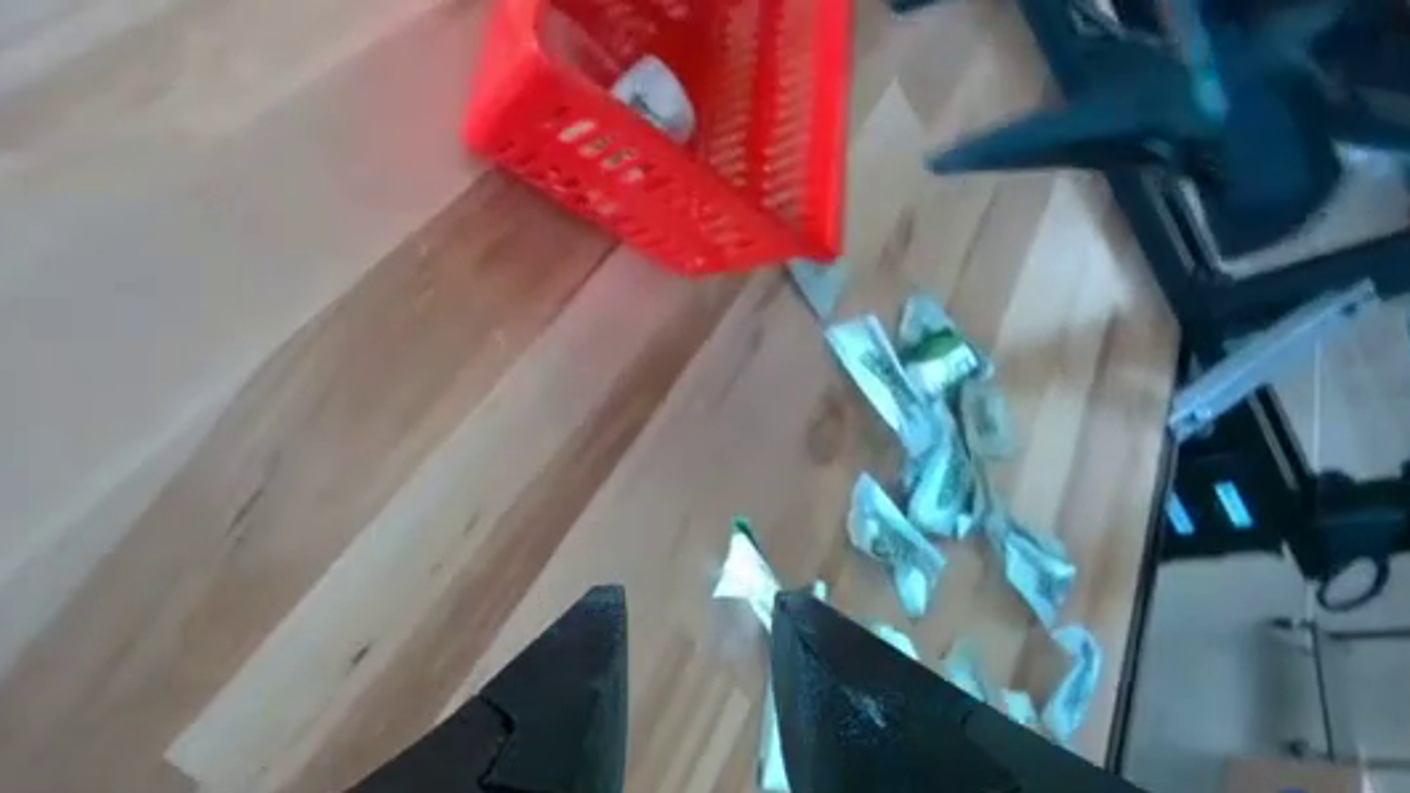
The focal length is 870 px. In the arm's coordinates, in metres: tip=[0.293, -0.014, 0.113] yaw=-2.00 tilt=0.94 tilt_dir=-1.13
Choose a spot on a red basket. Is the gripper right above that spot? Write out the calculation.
Red basket: pixel (722, 200)
Spot straight below the gripper: (335, 696)
Offset right in the picture ≈ 0.071 m
Offset up in the picture ≈ 0.134 m
Picture right, in the arm's axes = (cos(yaw), sin(yaw)) = (cos(-2.00), sin(-2.00)) = (-0.416, -0.909)
Picture up, in the arm's axes = (-sin(yaw), cos(yaw)) = (0.909, -0.416)
Move = offset right × picture right + offset up × picture up = 0.071 × (-0.416, -0.909) + 0.134 × (0.909, -0.416) = (0.092, -0.120) m
Target = tip + move = (0.293, -0.014) + (0.092, -0.120) = (0.385, -0.134) m
Length of the move = √(0.092² + (-0.120)²) = 0.151 m
Lined up (within 0.02 m)? 0.151 ≥ 0.02, so no
